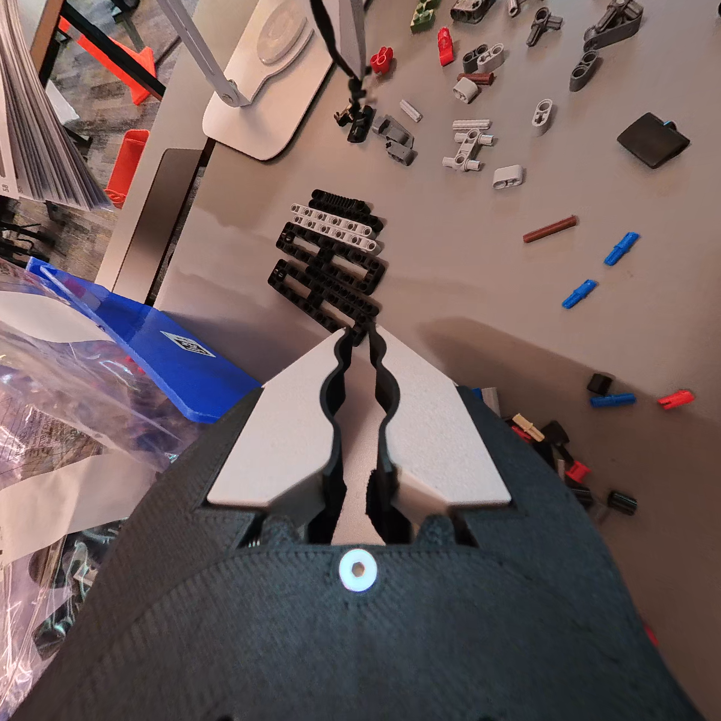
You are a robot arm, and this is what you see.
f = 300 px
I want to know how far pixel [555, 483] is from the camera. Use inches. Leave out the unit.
2.6
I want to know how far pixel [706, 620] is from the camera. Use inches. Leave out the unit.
4.5
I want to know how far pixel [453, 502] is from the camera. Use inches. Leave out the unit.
2.5
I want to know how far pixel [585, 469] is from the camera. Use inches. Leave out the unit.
5.3
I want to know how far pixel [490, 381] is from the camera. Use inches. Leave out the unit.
6.5
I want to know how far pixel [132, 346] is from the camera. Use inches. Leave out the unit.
6.4
